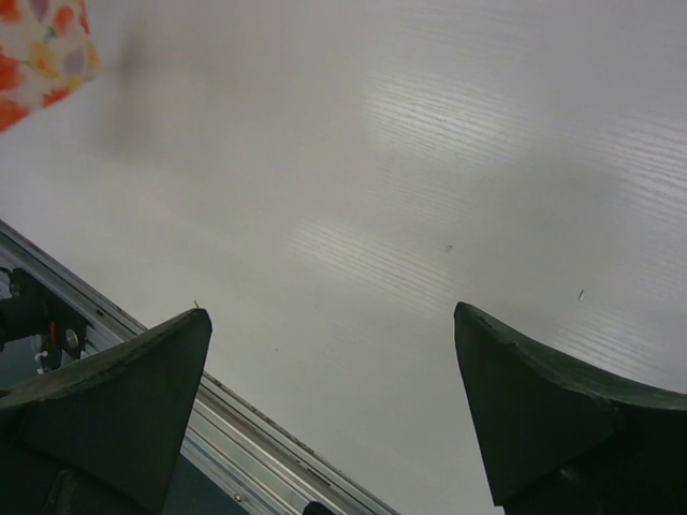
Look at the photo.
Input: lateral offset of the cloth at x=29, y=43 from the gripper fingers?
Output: left 0.246 m
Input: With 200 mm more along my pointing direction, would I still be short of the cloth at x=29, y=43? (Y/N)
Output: Y
